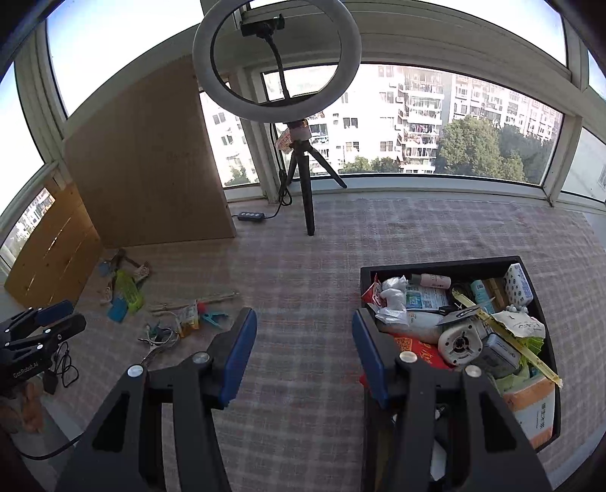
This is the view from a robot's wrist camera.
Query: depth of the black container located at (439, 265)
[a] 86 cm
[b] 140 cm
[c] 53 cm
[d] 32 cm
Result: d
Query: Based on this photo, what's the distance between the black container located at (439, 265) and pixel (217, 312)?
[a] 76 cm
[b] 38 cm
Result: b
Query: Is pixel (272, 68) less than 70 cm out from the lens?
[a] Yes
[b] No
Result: a
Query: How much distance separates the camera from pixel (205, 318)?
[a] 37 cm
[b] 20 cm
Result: a
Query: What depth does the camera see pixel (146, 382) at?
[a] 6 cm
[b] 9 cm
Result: a
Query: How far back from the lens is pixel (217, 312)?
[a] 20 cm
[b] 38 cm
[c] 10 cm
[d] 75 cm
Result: b
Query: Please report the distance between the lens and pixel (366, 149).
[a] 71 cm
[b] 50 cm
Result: b
